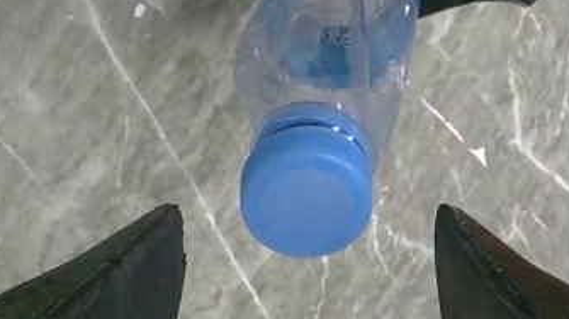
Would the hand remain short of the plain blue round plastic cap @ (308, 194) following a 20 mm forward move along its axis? no
